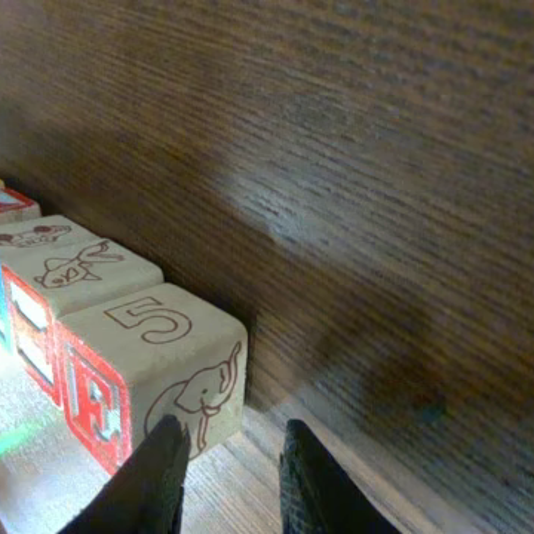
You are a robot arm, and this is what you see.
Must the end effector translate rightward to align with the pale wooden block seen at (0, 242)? No.
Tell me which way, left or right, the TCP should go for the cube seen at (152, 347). Left.
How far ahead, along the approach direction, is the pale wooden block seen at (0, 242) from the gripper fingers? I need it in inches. 2 inches.
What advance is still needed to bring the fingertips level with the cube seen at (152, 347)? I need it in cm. 1 centimeter.
